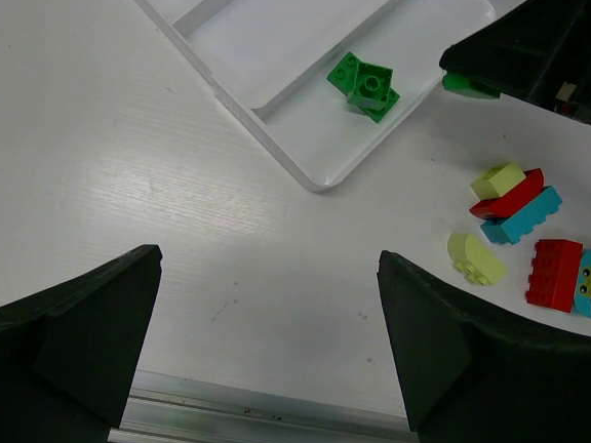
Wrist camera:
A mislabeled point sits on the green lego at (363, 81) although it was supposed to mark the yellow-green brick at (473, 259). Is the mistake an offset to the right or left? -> left
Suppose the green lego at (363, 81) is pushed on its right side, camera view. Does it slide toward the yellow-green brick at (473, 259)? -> no
